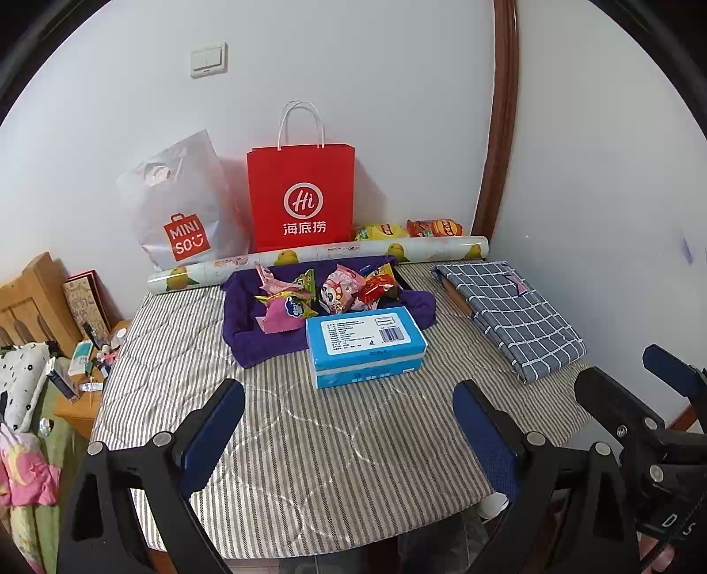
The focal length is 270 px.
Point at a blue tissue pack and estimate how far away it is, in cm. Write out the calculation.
Pixel: (352, 347)
Opposite edges: (309, 353), (424, 338)
Apparent size = √((424 − 309)² + (353 − 338)²) = 116 px
True size ≈ 15.9 cm
Distance = focal length × true size ÷ apparent size = 270 × 15.9 ÷ 116 = 37.0 cm
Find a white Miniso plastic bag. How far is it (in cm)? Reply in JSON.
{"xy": [182, 212], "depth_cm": 45.2}
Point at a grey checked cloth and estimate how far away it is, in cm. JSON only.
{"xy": [524, 326], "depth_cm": 44.8}
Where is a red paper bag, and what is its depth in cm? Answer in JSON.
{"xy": [300, 188], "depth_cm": 52.6}
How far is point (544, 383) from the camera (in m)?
0.362
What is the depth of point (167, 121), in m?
0.416
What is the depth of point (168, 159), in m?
0.360
